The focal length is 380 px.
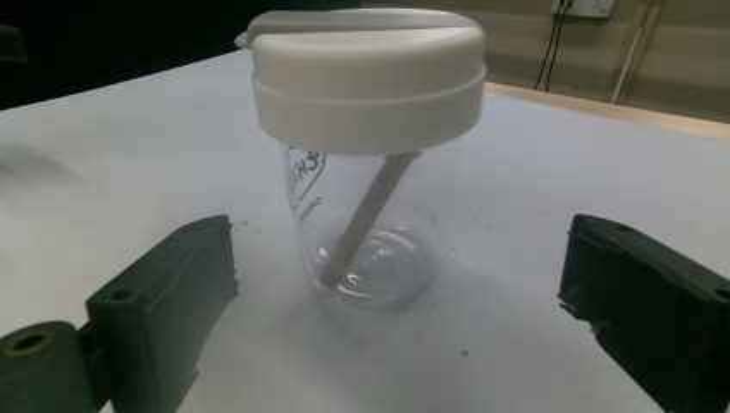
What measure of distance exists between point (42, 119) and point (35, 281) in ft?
0.900

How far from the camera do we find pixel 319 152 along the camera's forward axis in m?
0.113

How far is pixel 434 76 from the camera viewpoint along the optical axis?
4.01 inches

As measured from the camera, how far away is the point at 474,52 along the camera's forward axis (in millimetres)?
108

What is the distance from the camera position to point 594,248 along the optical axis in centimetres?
7.9

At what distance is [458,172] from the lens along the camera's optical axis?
270mm

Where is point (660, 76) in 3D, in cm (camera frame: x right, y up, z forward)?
(93.0, 40.7, 116.6)

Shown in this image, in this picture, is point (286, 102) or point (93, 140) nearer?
point (286, 102)

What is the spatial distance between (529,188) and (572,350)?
0.124m

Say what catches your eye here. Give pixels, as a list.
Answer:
- cup [367,172]
- pale straw [367,214]

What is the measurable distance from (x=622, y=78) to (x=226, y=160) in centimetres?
138.0

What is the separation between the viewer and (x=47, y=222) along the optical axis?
0.765ft

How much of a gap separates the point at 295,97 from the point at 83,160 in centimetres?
28.2

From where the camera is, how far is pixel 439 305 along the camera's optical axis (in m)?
0.173

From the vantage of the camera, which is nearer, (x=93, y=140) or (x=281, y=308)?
(x=281, y=308)

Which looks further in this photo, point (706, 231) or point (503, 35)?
point (503, 35)

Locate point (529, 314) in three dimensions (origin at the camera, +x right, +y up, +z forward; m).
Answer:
(0.074, -0.048, 0.167)

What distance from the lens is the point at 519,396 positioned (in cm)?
13.7
